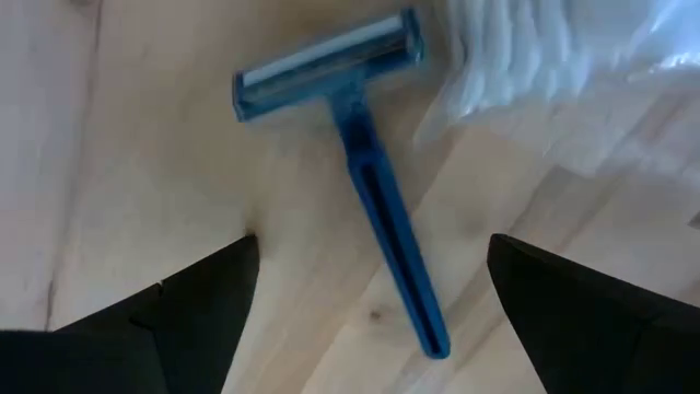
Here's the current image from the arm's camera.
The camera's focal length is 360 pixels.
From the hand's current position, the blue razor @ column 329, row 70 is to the left.
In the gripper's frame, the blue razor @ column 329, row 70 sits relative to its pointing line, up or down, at 0.054 metres up.
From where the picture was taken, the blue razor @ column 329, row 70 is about 0.074 metres away.
